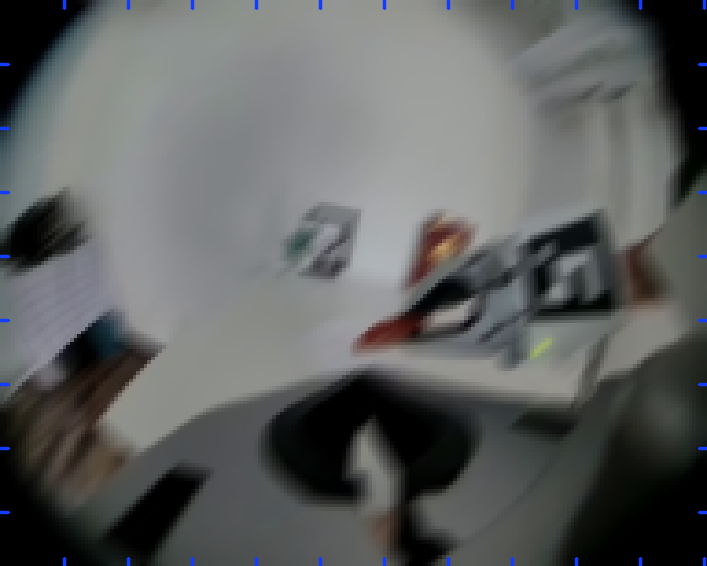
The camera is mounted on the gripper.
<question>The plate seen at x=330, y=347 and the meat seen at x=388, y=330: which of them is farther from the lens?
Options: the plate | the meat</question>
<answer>the plate</answer>
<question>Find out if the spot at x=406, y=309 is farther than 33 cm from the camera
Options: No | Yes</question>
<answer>No</answer>
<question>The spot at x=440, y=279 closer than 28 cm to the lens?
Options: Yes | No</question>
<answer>Yes</answer>
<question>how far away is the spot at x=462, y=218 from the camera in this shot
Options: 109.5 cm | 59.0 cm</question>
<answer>59.0 cm</answer>
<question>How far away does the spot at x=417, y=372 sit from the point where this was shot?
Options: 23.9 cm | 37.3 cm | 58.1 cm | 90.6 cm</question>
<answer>23.9 cm</answer>
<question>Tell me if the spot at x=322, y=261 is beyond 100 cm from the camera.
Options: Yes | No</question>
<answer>No</answer>
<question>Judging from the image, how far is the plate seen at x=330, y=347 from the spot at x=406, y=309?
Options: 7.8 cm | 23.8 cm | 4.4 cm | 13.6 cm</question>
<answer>13.6 cm</answer>
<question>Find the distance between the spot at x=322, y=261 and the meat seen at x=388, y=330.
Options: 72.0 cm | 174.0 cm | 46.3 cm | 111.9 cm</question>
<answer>46.3 cm</answer>
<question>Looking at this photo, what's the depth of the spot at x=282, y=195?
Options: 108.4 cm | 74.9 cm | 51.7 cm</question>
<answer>51.7 cm</answer>
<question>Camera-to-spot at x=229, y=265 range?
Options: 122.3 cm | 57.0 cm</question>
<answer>57.0 cm</answer>
